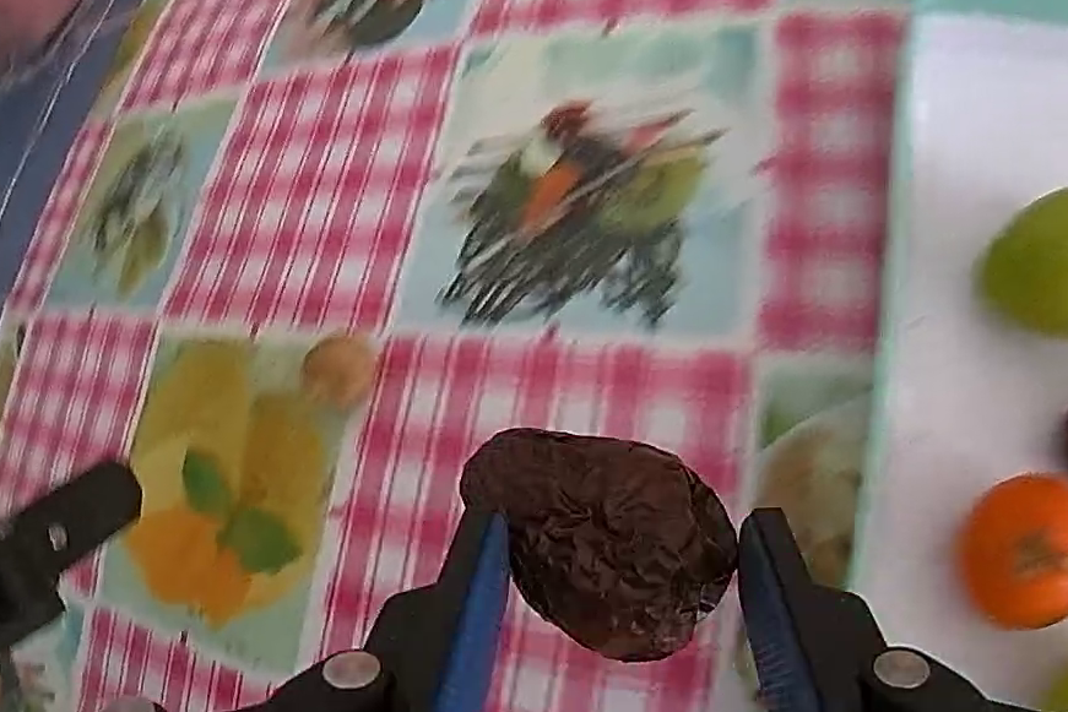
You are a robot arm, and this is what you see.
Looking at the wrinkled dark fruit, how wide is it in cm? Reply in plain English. My estimate is 4cm.
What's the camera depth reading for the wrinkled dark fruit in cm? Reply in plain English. About 11cm from the camera.
